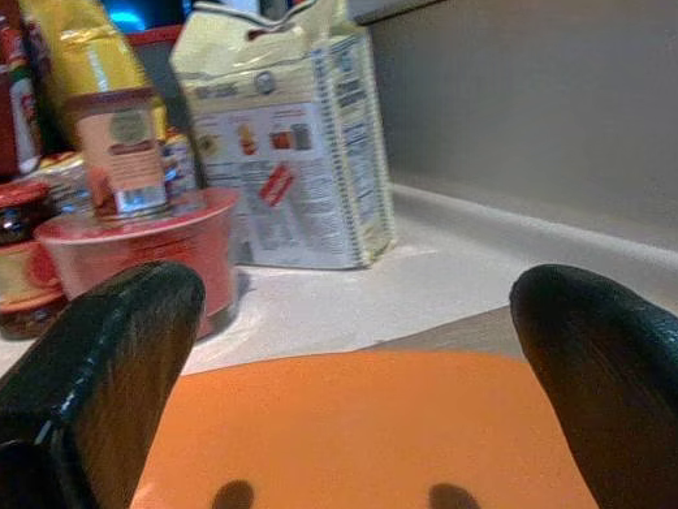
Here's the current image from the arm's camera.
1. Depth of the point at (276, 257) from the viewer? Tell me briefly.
Relative to the camera, the point at (276, 257) sits at a depth of 448 mm.
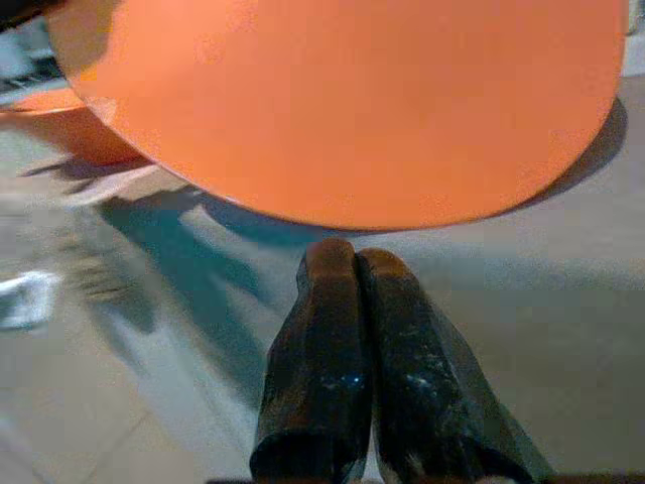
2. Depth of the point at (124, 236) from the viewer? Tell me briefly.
Relative to the camera, the point at (124, 236) sits at a depth of 256 mm.
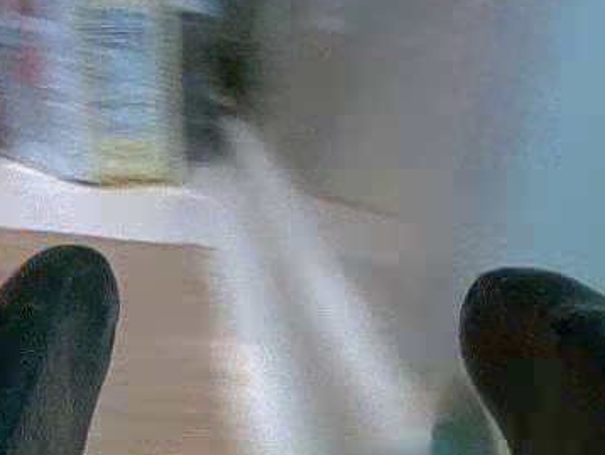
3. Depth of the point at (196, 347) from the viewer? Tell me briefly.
Relative to the camera, the point at (196, 347) sits at a depth of 219 mm.
